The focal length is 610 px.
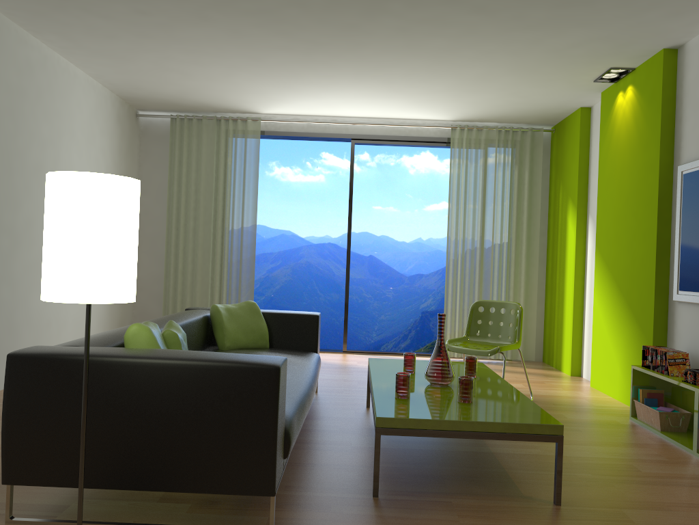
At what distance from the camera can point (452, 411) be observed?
9.10ft

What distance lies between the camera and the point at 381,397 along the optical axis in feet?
9.86

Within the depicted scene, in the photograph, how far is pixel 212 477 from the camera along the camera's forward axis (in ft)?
7.21

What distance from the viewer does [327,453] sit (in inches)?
126

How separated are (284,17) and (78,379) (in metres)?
2.83

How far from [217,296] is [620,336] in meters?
4.10

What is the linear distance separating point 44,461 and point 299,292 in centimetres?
1075

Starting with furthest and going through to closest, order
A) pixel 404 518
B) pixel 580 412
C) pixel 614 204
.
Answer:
pixel 614 204
pixel 580 412
pixel 404 518

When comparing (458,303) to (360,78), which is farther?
(458,303)

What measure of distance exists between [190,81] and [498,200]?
346cm

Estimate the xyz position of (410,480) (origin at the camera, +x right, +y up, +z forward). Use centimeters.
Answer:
(29, -102, 284)

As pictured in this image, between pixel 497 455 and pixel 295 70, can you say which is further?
pixel 295 70

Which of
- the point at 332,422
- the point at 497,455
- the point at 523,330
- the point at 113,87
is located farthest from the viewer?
the point at 523,330

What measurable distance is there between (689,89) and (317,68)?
2.80 m

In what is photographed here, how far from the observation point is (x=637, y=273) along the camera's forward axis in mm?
4591

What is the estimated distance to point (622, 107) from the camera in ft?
16.4

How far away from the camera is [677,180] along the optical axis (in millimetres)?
4208

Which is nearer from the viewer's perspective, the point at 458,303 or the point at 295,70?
the point at 295,70

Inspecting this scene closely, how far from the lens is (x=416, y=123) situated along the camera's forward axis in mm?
6844

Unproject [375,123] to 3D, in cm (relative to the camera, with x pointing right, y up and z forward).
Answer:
(28, 154, 671)

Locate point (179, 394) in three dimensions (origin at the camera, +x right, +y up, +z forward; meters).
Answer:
(-0.62, -0.48, 2.19)

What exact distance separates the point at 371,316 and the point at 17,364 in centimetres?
1099

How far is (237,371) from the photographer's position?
2.20 metres
